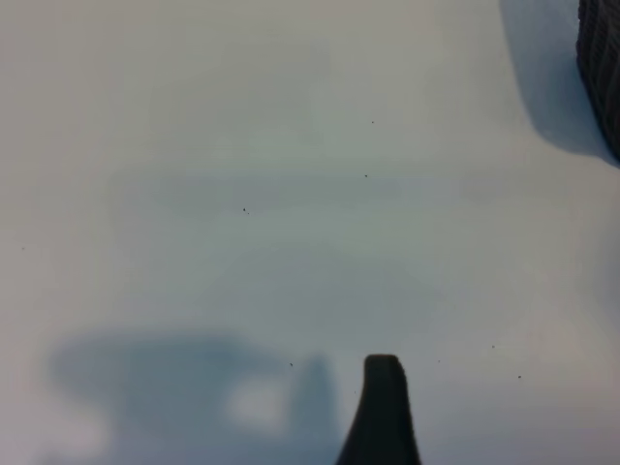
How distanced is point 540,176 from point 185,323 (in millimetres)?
232

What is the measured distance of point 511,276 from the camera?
0.934ft

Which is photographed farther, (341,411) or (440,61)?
(440,61)

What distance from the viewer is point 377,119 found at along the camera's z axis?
1.105 feet

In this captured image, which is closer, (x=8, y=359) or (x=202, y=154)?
(x=8, y=359)

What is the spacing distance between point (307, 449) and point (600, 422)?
145 millimetres

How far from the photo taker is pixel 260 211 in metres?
0.304

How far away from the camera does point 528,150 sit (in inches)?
12.84

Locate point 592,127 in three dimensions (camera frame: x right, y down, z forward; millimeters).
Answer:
(184, -62, 337)

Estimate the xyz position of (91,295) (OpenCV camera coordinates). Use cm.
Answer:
(-12.4, 4.2, 27.9)

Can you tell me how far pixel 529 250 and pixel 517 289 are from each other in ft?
0.086

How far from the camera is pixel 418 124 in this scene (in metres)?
0.335

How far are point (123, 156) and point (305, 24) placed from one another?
16.7 centimetres

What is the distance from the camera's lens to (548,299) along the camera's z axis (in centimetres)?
27.9

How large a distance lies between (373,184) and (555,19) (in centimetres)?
21.1

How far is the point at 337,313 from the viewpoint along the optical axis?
0.274 meters

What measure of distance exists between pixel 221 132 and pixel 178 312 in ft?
0.405

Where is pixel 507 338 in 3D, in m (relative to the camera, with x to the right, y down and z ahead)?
(0.102, 0.063, 0.268)

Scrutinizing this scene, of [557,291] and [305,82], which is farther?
[305,82]

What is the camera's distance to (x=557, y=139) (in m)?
0.331

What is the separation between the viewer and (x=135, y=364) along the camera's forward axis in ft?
0.858
